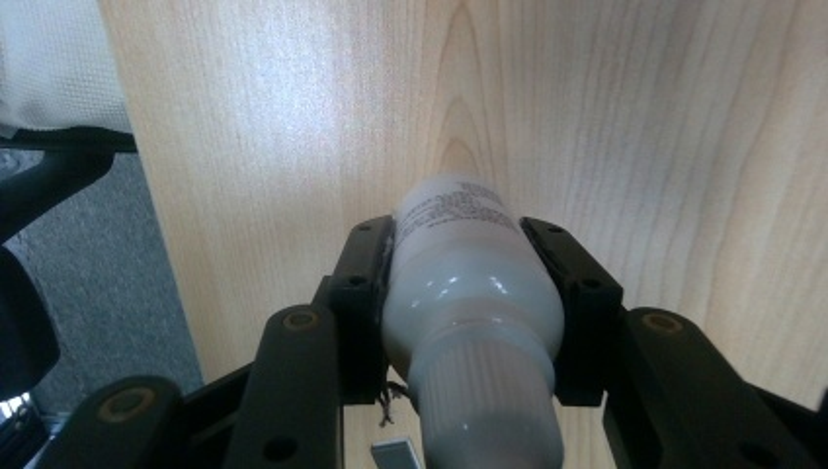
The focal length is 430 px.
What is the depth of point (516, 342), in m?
0.06
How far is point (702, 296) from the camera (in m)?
0.19
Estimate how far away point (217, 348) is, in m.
0.21
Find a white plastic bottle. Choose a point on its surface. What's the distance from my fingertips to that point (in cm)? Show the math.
Where the fingertips would meet: at (446, 259), depth ≈ 11.2 cm
White plastic bottle: at (473, 313), depth ≈ 6.7 cm
Ahead = object depth - fingertip depth = 6.7 - 11.2 = -4.5 cm
Right of the fingertips ≈ 0.1 cm
Down from the fingertips ≈ 0.6 cm
Straight-line distance = sqrt(ahead^2 + right^2 + down^2) = sqrt((-4.5)^2 + 0.1^2 + 0.6^2) = 4.5 cm
